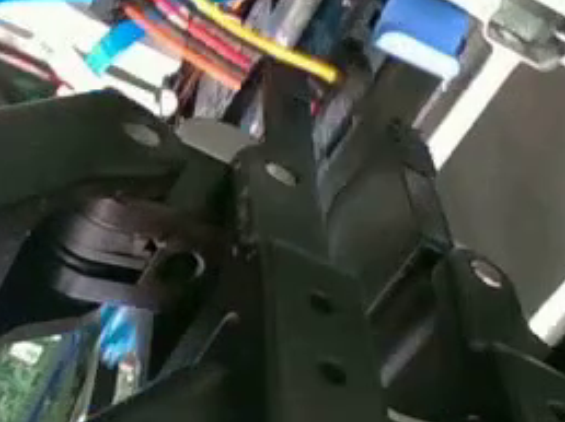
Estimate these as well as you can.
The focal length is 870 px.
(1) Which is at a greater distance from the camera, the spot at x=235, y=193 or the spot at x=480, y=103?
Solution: The spot at x=480, y=103
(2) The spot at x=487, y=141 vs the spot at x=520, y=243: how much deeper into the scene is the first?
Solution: About 49 mm
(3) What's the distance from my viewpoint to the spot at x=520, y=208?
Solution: About 258 mm
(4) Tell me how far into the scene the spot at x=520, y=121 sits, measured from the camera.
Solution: About 282 mm
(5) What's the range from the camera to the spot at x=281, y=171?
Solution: About 122 mm
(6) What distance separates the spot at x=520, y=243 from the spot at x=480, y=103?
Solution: About 85 mm
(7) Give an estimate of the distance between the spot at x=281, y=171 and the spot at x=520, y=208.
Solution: About 154 mm
